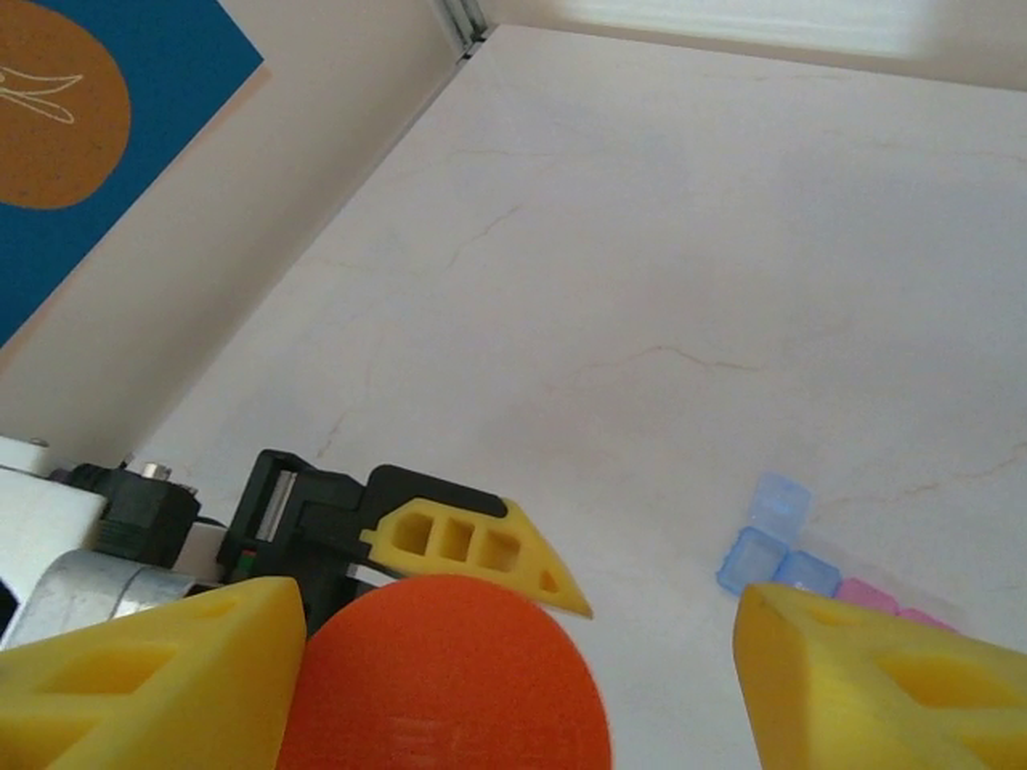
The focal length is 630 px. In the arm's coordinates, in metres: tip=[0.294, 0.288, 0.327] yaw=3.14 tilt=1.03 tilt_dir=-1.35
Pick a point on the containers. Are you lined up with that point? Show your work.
Containers: pixel (811, 571)
Going straight down, the gripper lands at: (530, 616)
Gap right in the picture ~ 0.062 m
Gap up in the picture ~ 0.065 m
Picture right, in the arm's axes = (cos(yaw), sin(yaw)) = (cos(3.14), sin(3.14)) = (-1.000, 0.002)
Picture up, in the arm's axes = (-sin(yaw), cos(yaw)) = (-0.002, -1.000)
Move = gap right * picture right + gap up * picture up = 0.062 * (-1.000, 0.002) + 0.065 * (-0.002, -1.000) = (-0.062, -0.065) m
Target = tip + move = (0.294, 0.288) + (-0.062, -0.065) = (0.232, 0.223) m
Length of the move = sqrt((-0.062)**2 + (-0.065)**2) = 0.090 m
Lined up (within 0.02 m)? 0.090 >= 0.02, so no
